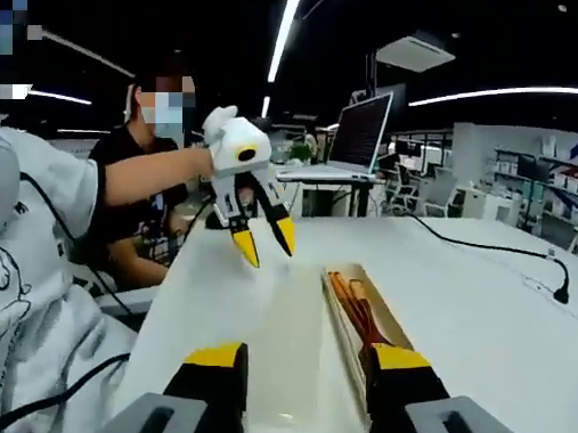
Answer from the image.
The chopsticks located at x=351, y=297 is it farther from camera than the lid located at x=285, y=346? yes
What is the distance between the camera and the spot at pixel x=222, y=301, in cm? 25.8 centimetres
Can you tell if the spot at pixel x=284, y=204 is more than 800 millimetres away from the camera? no
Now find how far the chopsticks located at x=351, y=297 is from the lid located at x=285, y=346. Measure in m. 0.102 metres
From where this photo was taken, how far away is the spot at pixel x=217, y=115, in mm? 274 millimetres
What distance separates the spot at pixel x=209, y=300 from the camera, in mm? 258 millimetres
